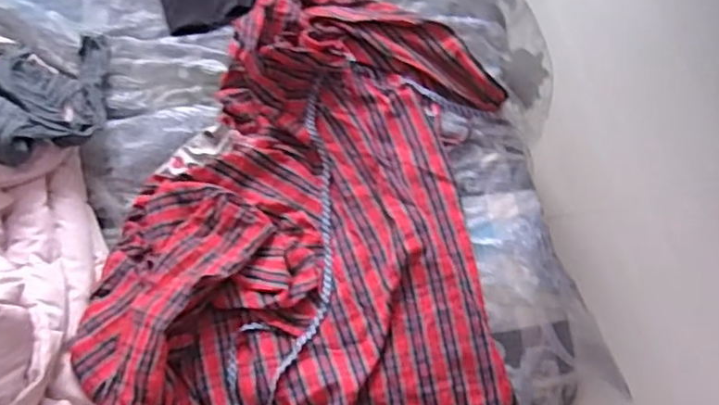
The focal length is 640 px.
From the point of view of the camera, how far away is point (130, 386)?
2.221 ft

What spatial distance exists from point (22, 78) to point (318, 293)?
0.458 meters

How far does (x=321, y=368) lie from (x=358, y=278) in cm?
11.2

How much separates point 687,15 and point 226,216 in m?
1.228

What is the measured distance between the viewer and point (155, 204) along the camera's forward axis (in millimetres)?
807

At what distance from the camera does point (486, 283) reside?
749 mm

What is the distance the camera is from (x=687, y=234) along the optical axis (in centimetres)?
133.5

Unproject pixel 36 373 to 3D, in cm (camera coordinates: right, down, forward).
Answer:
(-32.0, 17.0, 66.3)

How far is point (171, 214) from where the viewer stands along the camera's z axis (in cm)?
79.9

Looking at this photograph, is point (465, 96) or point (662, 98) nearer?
point (465, 96)

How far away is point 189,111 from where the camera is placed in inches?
35.68

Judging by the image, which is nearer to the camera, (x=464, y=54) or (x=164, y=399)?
(x=164, y=399)

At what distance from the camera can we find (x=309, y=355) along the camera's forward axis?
72.1 centimetres

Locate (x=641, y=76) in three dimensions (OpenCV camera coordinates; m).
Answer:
(0.650, -0.290, 1.446)

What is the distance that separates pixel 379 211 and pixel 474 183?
12.8 centimetres

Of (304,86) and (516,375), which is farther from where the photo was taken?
(304,86)

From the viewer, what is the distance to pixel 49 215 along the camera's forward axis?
783 millimetres

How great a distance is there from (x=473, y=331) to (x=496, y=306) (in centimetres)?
4.4

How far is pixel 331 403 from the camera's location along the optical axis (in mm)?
686

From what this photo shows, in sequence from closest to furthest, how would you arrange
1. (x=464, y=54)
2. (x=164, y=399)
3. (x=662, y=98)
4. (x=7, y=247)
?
(x=164, y=399), (x=7, y=247), (x=464, y=54), (x=662, y=98)

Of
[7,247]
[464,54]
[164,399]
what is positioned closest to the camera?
[164,399]

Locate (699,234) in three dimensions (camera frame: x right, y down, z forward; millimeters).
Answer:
(719, 67, 1321)

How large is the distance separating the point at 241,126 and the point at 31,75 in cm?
26.9
